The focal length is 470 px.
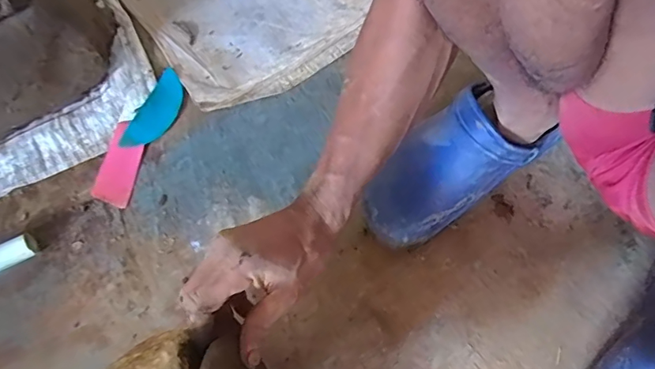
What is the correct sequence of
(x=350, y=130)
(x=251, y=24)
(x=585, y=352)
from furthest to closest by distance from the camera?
(x=251, y=24) > (x=585, y=352) > (x=350, y=130)

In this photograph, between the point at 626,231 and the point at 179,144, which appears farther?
the point at 179,144

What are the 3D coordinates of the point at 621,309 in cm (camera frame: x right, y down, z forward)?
(29.7, 12.6, 44.3)

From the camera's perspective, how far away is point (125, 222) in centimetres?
54.6

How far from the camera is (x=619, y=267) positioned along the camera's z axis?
462 mm

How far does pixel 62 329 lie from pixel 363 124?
38.3cm

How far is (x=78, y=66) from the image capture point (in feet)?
1.890

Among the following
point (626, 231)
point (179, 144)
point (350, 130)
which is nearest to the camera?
point (350, 130)

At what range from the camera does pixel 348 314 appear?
473 millimetres

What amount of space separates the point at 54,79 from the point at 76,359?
1.033 ft

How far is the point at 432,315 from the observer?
460 mm

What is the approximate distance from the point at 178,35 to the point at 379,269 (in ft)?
1.344

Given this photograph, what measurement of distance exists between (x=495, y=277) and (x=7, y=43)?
55.7cm

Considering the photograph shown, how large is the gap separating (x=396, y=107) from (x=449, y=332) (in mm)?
233

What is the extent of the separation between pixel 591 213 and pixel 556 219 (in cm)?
3.7

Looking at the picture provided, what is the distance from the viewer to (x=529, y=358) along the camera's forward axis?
43.1cm

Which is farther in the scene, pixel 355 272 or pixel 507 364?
pixel 355 272

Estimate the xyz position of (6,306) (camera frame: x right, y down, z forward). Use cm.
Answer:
(-34.1, 13.2, 51.8)

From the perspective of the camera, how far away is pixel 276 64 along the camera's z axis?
0.611m

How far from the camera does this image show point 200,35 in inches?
25.37

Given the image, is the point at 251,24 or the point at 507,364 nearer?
the point at 507,364

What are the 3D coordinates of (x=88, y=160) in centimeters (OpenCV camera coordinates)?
(-28.5, -2.8, 58.6)

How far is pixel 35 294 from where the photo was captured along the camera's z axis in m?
0.521
